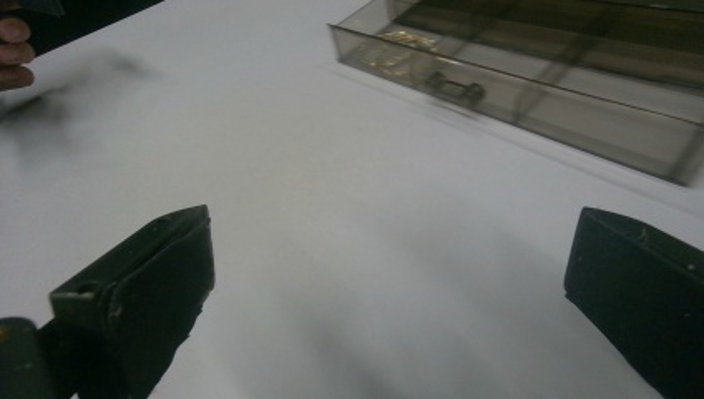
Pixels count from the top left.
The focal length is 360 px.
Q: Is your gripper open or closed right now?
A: Your gripper is open, with its two jaws far apart.
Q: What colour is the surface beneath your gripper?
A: The surface is white.
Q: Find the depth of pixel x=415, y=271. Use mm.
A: 155
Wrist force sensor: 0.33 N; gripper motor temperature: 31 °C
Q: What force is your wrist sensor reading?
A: Your wrist force sensor is reading 0.33 N.
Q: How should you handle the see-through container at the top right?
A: Hold it gently and keep it level so that its contents don't spill out.
